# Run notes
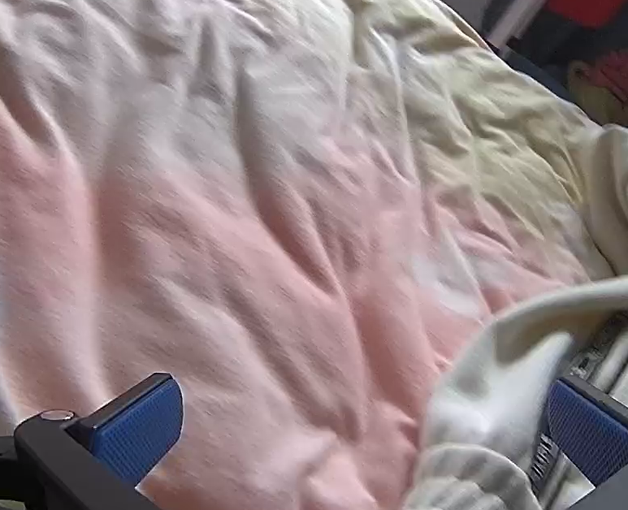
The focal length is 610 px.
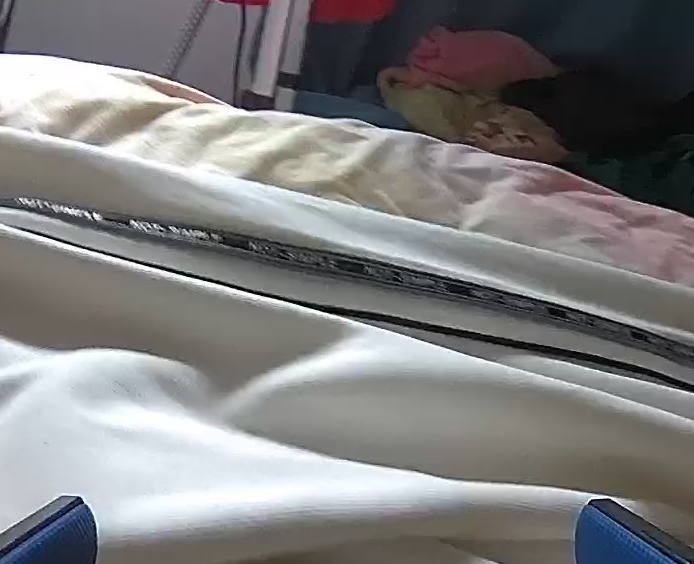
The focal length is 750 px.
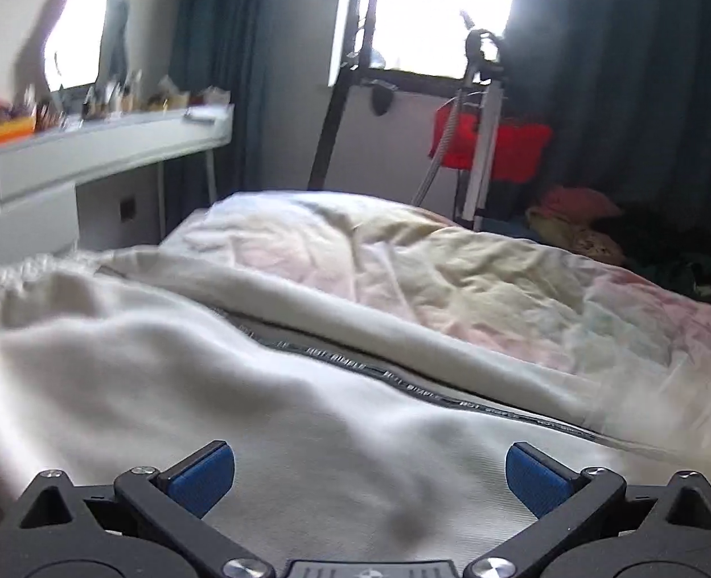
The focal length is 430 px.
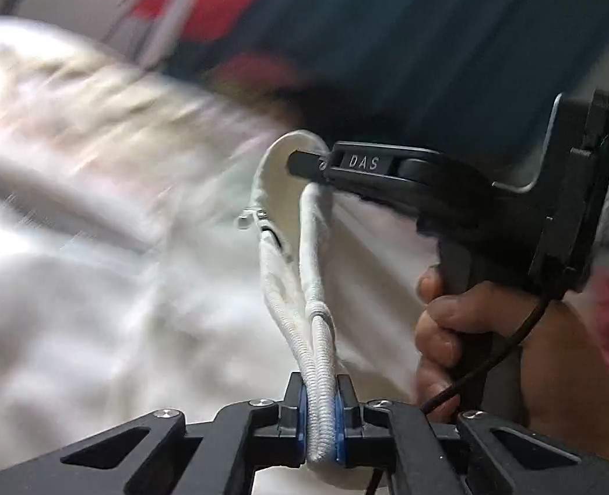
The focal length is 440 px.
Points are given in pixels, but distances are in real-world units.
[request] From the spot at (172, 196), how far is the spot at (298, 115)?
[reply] 1.024 metres.
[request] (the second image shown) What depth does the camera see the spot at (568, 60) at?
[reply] 1.413 metres.
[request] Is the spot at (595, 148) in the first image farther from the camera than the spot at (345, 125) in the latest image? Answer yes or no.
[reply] No.
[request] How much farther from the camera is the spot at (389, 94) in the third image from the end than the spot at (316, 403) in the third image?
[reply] 1.101 metres.
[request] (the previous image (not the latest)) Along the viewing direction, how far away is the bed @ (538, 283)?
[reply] 0.511 metres.
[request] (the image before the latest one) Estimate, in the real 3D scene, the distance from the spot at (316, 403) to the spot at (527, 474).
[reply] 0.131 metres.
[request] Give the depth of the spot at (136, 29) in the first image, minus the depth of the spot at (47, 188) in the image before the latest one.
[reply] -0.542 metres.
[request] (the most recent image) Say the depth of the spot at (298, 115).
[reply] 1.326 metres.
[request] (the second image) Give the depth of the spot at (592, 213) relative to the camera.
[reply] 0.562 metres.
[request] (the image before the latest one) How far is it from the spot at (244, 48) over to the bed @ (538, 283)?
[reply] 1.551 metres.
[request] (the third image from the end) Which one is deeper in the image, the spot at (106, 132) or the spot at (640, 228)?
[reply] The spot at (640, 228).
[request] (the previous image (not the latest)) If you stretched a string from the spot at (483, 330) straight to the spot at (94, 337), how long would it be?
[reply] 0.349 metres.
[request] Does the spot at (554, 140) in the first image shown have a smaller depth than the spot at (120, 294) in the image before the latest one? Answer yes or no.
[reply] No.
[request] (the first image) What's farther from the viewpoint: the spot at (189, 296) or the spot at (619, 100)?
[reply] The spot at (619, 100).
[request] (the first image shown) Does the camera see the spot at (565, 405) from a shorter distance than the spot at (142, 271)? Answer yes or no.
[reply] Yes.
